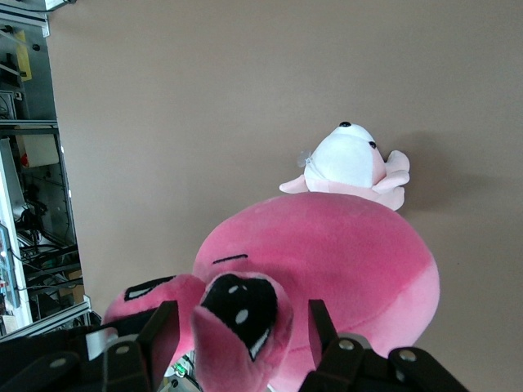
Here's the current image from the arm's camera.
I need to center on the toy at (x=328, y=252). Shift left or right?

right

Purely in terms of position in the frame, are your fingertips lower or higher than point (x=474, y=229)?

lower

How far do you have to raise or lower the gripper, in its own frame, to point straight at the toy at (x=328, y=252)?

2.6 cm up

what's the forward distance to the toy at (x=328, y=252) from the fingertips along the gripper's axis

2.1 cm

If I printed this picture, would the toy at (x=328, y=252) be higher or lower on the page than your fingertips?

higher

